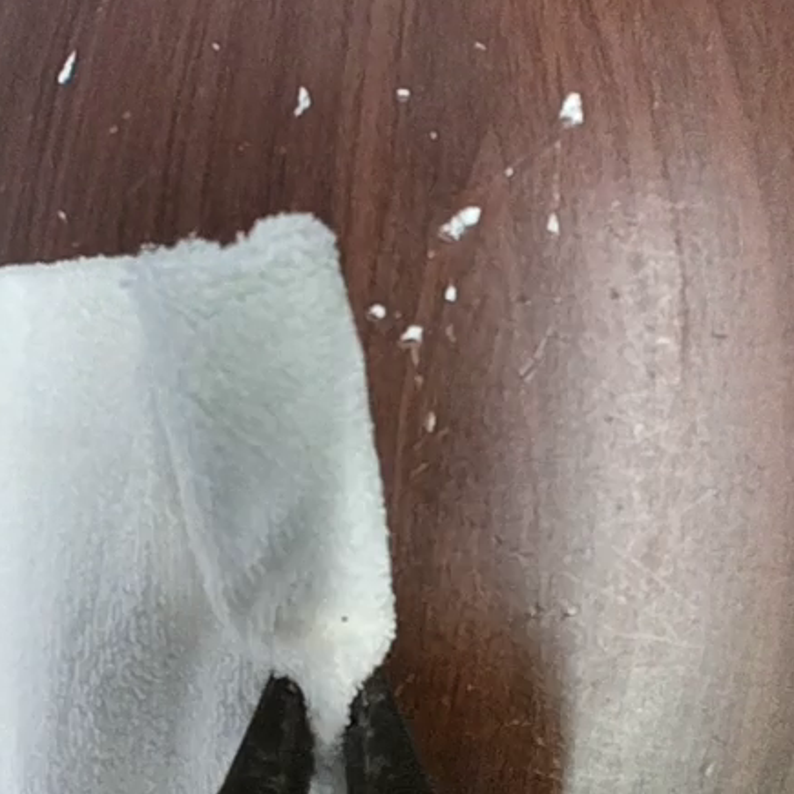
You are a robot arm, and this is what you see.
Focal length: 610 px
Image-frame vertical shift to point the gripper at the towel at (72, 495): up
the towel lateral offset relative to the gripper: 1.9 in to the left
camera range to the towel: 4.4 in
